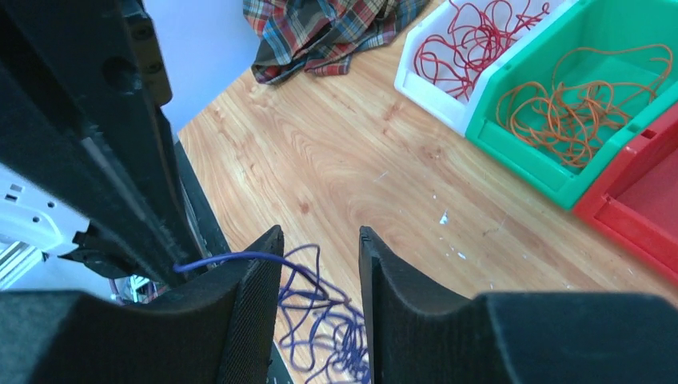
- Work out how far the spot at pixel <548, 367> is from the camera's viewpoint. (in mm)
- 29 mm
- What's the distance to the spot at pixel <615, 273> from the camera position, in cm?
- 28 cm
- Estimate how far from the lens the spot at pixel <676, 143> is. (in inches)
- 11 in
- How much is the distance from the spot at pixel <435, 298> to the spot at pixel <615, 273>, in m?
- 0.29 m
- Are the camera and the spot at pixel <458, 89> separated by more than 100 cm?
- no
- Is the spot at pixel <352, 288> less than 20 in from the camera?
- yes
